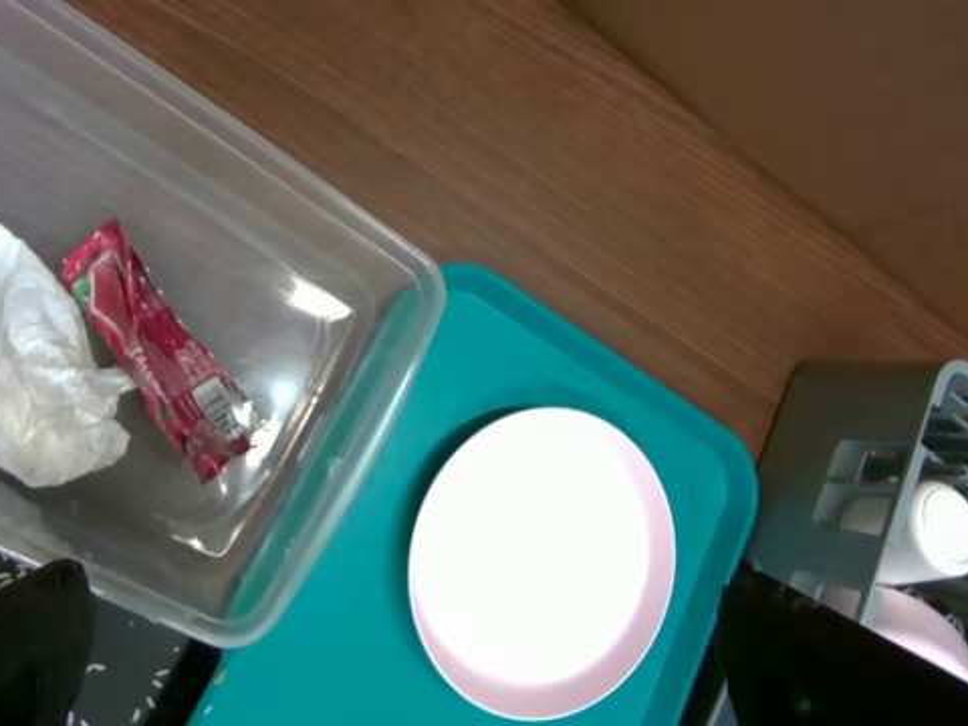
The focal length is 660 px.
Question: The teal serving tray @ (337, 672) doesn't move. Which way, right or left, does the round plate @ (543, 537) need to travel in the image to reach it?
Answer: left

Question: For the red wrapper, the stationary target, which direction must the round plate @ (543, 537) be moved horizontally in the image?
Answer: left

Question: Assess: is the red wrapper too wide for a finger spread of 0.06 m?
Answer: No

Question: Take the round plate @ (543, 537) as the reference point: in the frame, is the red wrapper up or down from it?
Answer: up

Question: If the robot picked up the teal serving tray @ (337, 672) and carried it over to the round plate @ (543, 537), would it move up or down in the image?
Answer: up

